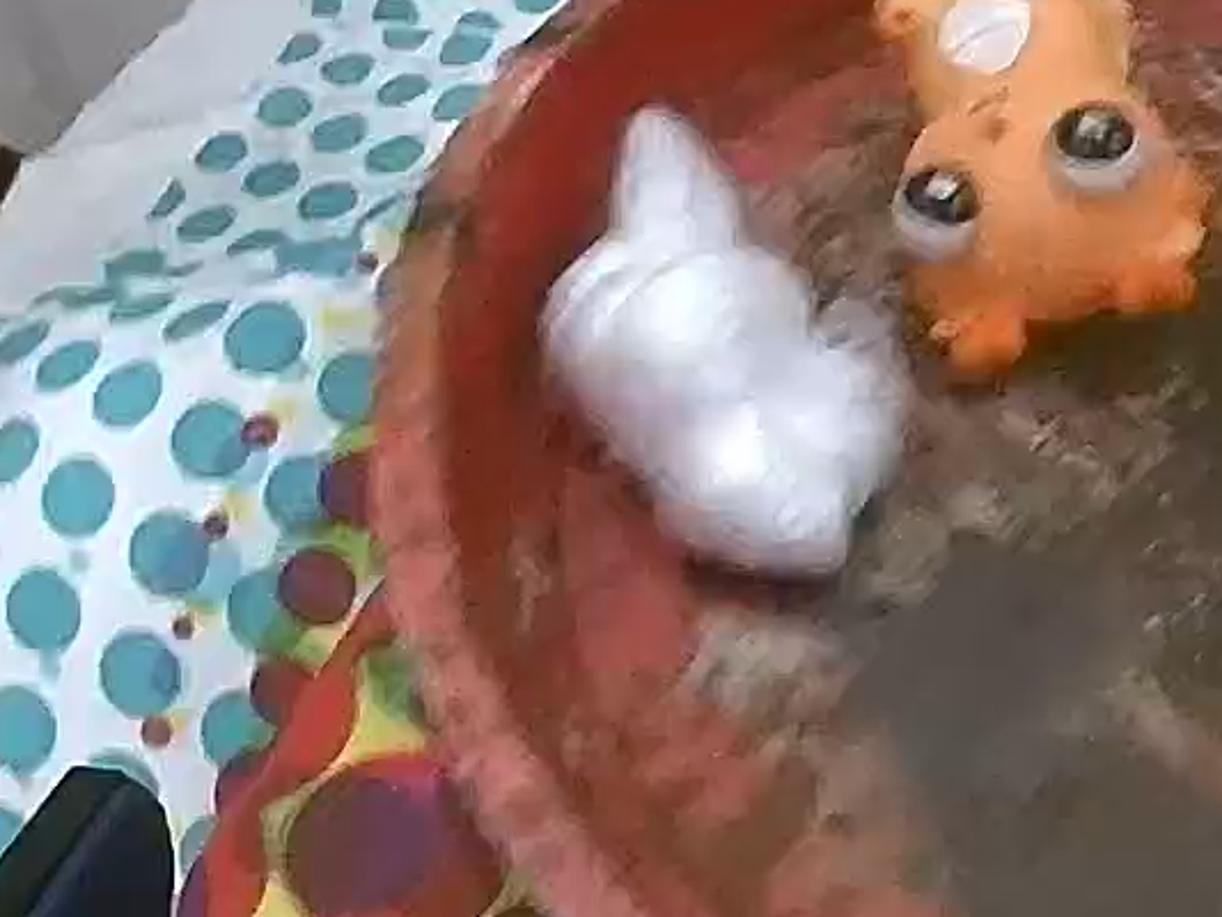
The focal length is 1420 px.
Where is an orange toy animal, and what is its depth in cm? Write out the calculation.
Pixel: (1042, 193)
Edges: (894, 205), (1140, 97)
Apparent size = √((1140 − 894)² + (205 − 97)²) = 269 px
Real size ≈ 4.9 cm
Depth = focal length × real size / apparent size = 1420 × 4.9 / 269 = 25.9 cm
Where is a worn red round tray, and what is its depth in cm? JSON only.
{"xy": [902, 844], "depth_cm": 19.9}
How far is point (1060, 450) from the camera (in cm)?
24.7
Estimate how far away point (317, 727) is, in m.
0.22
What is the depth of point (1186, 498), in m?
0.24
